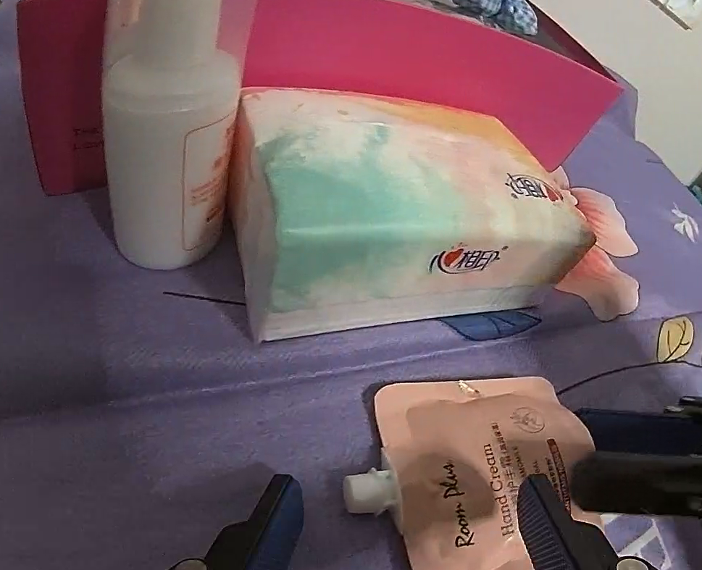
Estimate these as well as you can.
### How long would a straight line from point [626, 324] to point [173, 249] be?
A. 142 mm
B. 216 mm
B

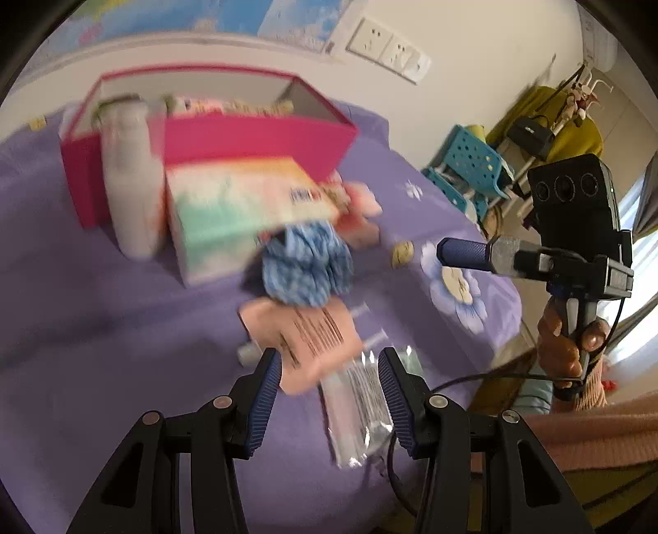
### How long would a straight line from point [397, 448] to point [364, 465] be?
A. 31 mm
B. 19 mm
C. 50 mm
A

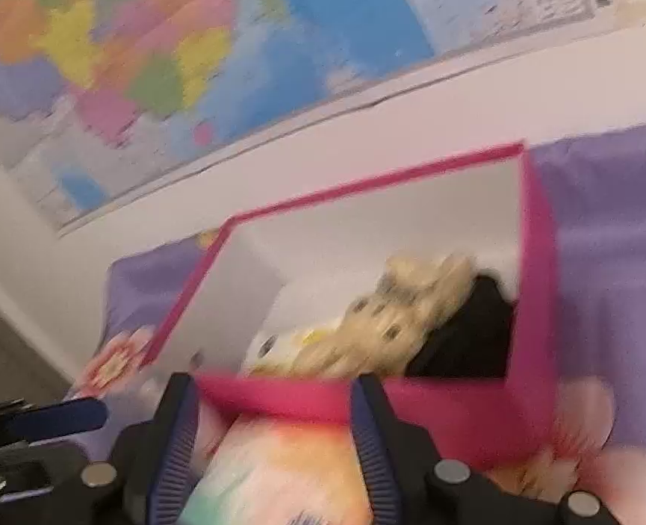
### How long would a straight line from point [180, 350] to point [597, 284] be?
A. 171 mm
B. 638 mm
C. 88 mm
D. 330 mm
D

